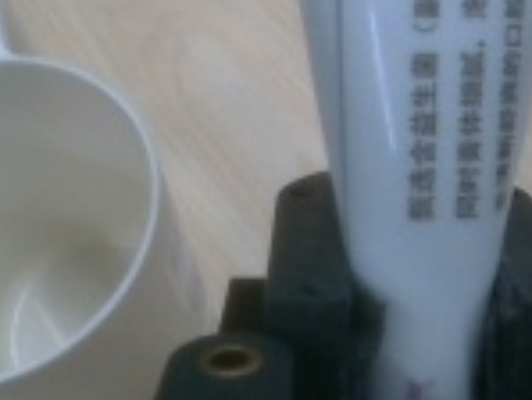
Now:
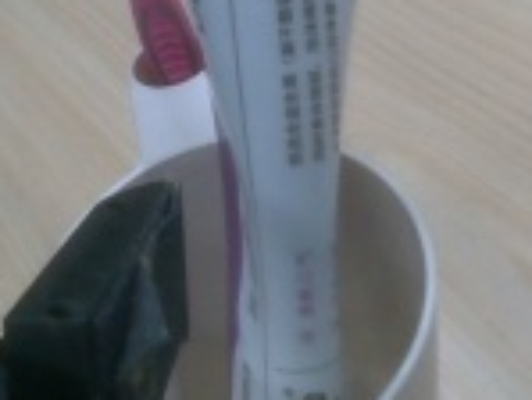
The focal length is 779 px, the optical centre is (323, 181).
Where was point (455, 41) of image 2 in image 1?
out of view
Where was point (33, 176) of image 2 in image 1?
out of view
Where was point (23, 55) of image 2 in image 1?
out of view
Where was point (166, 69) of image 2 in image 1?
out of view
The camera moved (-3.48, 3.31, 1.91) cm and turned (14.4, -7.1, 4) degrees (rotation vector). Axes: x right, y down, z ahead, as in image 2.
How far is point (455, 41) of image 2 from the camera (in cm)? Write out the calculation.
Same point in image 1: out of view, so can't triangulate
Depth ≈ 32.4 cm
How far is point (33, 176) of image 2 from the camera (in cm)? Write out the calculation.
Same point in image 1: out of view, so can't triangulate
Depth ≈ 31.0 cm
